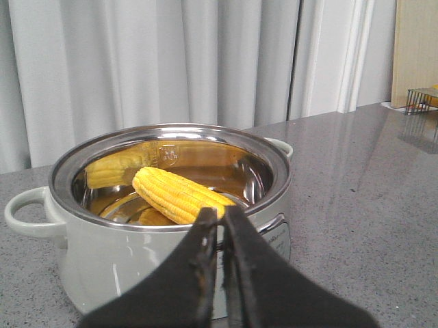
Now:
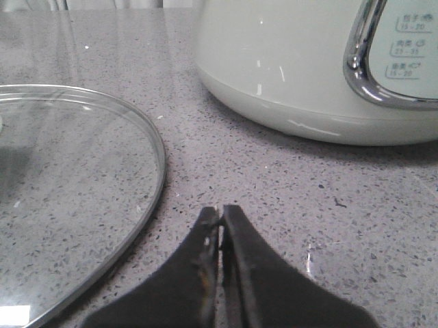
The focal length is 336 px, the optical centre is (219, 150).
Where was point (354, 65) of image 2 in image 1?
hidden
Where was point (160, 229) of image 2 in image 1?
out of view
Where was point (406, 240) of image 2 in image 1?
out of view
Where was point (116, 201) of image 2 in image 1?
out of view
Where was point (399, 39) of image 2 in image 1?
hidden
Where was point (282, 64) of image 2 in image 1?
hidden
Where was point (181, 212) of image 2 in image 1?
out of view
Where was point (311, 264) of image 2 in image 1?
out of view
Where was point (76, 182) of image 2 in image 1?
out of view
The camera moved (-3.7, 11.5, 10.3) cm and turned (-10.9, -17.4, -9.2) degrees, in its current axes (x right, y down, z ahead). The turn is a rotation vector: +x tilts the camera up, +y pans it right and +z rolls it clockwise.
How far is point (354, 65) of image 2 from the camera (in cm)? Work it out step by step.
Same point in image 1: hidden, so can't triangulate
Depth by eye ≈ 17.8 cm
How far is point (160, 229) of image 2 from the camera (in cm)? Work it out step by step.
Same point in image 1: out of view, so can't triangulate
Depth by eye ≈ 17.9 cm
